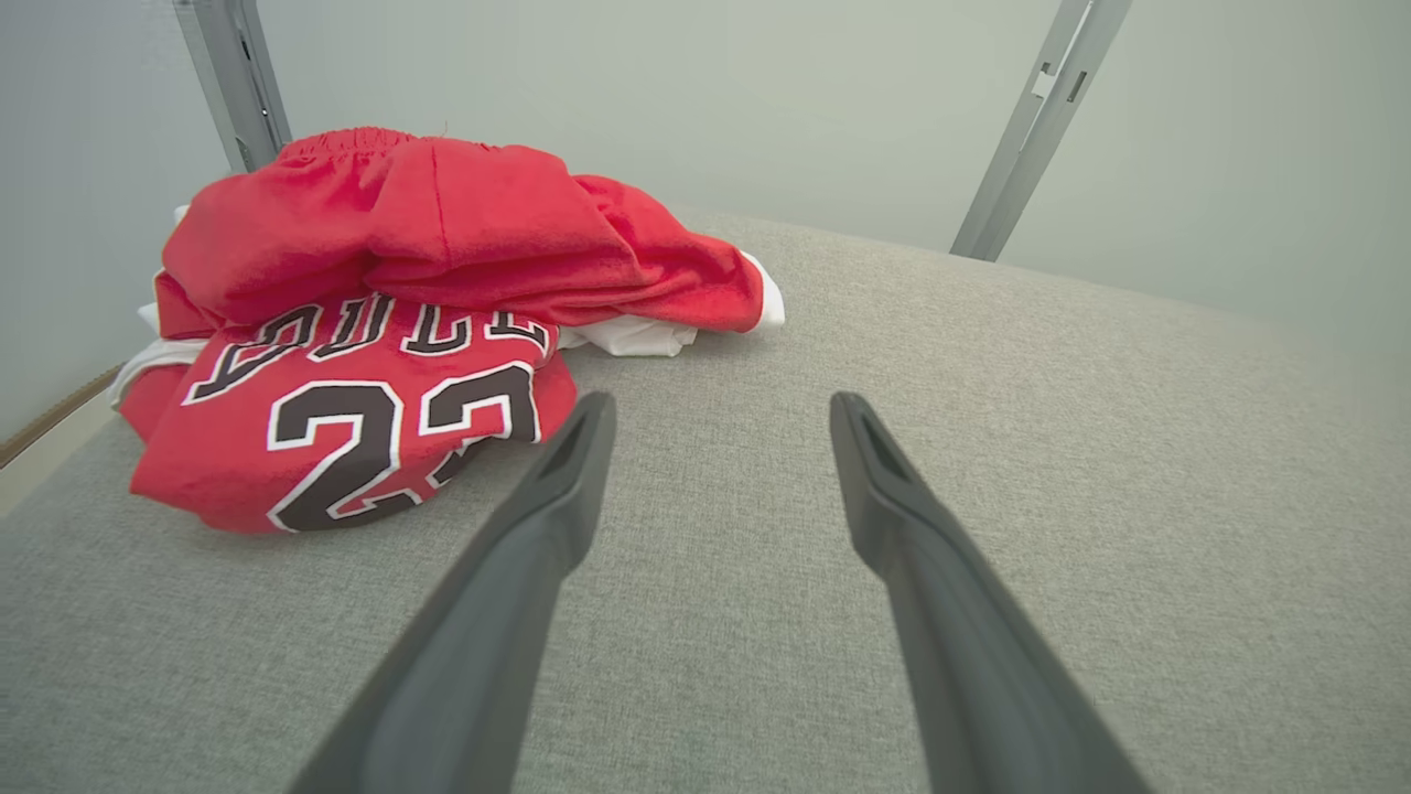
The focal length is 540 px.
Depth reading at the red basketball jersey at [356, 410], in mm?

Around 181 mm.

